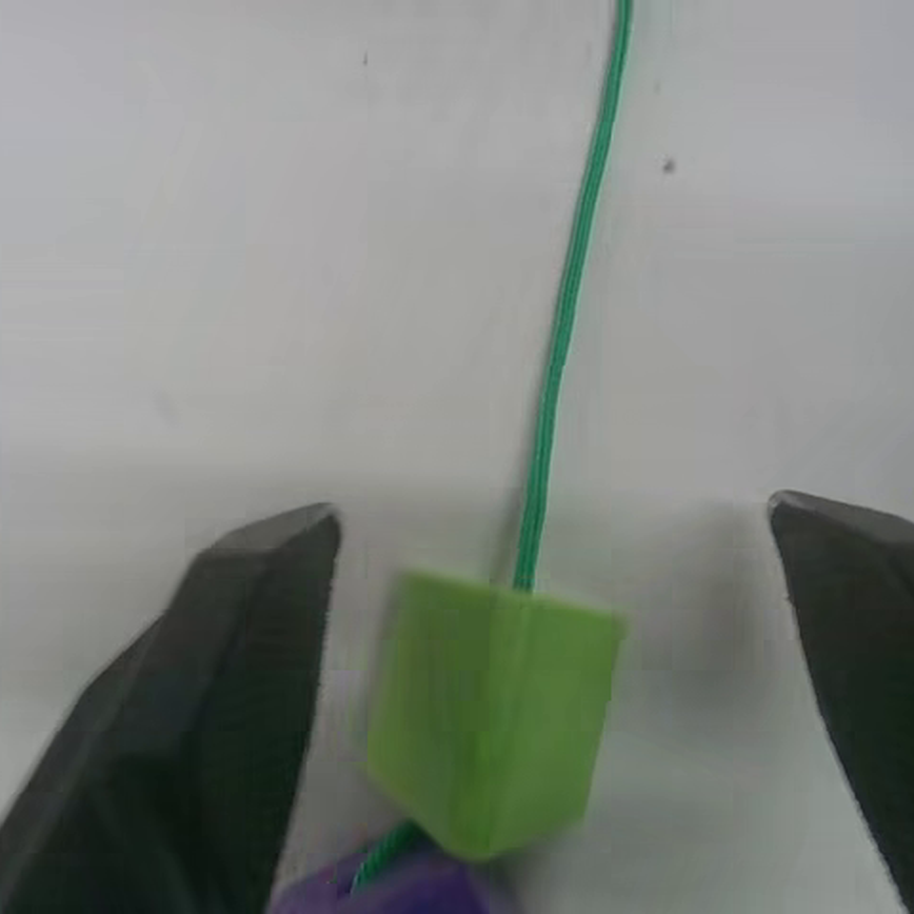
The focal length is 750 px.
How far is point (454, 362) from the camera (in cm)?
11.0
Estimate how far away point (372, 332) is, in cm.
11.1
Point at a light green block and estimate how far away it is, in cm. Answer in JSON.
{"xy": [496, 680], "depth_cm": 8.5}
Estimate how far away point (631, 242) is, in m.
0.113
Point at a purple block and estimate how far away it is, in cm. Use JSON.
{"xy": [427, 884], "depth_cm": 8.4}
